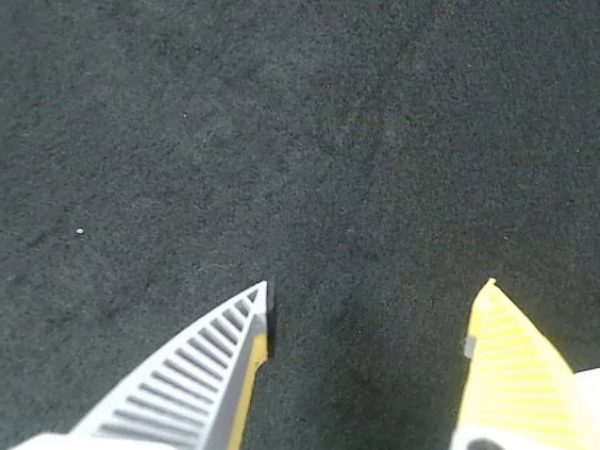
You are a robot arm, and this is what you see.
Q1. Range to point <39, 132>? (in centimeters) No need to be exact. Return JSON.
A1. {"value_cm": 19}

Q2. Camera-to-point <493, 444> range? (in centimeters) No need to be exact. Return JSON.
A2. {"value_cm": 7}

Q3. Next, the distance between point <117, 85> and point <449, 51>. (in centimeters) No need to be exact. Return JSON.
A3. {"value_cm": 15}

Q4. How far from point <384, 227> is point <501, 237>? (in centimeters) No need to be exact. Return JSON.
A4. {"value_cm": 5}

